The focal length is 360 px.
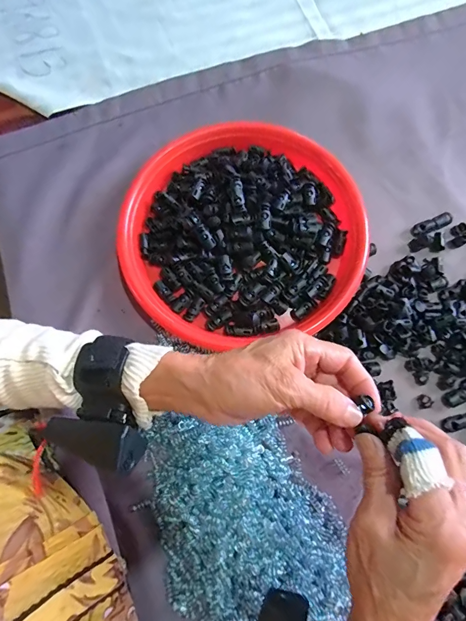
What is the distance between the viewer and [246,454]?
0.33 metres

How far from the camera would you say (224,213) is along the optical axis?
1.254 ft

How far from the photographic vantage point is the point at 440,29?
0.47 metres

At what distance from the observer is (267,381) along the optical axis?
0.23 m

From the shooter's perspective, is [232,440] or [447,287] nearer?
[232,440]

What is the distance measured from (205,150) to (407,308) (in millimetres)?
279

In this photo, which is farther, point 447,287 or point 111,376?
point 447,287

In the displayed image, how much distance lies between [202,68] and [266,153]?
0.15 metres

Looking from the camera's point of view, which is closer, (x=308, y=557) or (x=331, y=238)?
(x=308, y=557)

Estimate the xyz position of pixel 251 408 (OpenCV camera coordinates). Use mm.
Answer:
(12, 63, 232)

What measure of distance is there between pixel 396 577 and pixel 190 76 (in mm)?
523

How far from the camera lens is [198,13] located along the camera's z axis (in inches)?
19.08

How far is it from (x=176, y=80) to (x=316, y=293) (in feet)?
1.05

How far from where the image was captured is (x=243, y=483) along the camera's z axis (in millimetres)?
318

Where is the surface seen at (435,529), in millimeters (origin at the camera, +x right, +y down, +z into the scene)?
(105, 113, 186)

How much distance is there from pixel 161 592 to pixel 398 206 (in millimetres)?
456

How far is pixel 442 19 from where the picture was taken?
1.558 feet

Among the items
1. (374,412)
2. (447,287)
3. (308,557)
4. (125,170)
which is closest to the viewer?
(374,412)

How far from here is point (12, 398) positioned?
0.27 metres

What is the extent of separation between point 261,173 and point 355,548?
338 millimetres

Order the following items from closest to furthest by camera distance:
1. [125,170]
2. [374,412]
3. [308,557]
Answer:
1. [374,412]
2. [308,557]
3. [125,170]

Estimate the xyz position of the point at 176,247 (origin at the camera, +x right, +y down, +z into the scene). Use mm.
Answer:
(-60, -66, 381)

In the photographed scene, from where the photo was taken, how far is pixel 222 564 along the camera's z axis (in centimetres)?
30.9
